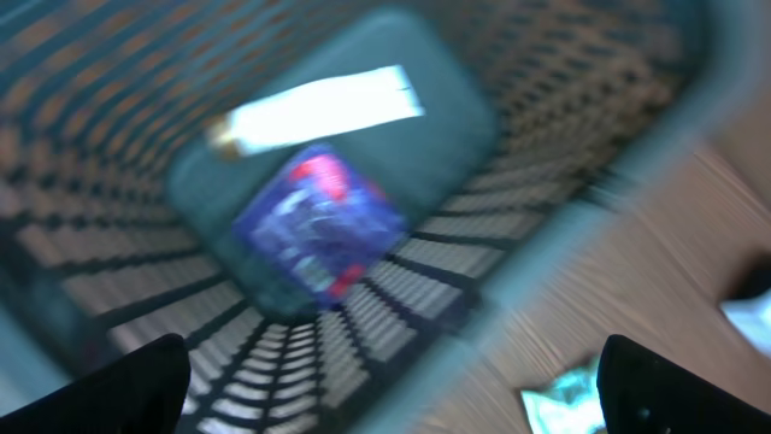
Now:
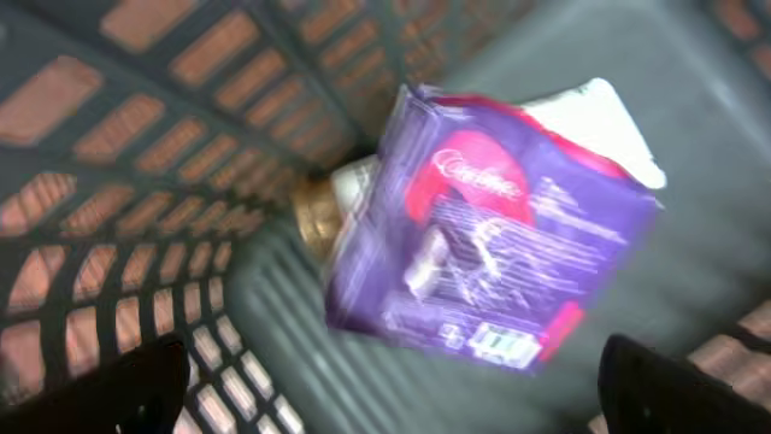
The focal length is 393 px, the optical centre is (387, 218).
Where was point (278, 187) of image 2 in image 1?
[190, 122]
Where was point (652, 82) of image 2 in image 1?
[406, 67]
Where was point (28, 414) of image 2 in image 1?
on the gripper
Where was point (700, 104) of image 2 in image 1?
[430, 78]
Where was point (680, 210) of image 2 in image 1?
[427, 134]
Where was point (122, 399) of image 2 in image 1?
on the gripper
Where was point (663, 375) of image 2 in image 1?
on the gripper
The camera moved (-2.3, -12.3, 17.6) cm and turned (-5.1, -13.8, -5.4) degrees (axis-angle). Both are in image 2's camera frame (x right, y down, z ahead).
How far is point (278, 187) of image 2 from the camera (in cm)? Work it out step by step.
Same point in image 1: (190, 122)
Lens distortion: small
Without the rotation = (190, 122) rotated by (5.1, 13.8, 5.4) degrees = (305, 81)
Disparity in y = 81 - 187 = -106 px
Pixels from centre = 81 - 218 = -137 px
Depth = (focal length * move down - pixels from centre * move ahead) / disparity = (393 * (-12.3) - (-137) * 17.6) / (-106) = (-4833.9 - (-2411.2)) / (-106) = -2422.7 / (-106) = 22.9 cm
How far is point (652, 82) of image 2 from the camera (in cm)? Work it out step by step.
Same point in image 1: (406, 67)
Lens distortion: small
Without the rotation = (406, 67) rotated by (5.1, 13.8, 5.4) degrees = (524, 24)
Disparity in x = 524 - 652 = -128 px
Pixels from centre = 524 - 387 = 137 px
Depth = (focal length * move right - pixels from centre * move ahead) / disparity = (393 * (-2.3) - 137 * 17.6) / (-128) = (-903.9 - 2411.2) / (-128) = -3315.1 / (-128) = 25.9 cm
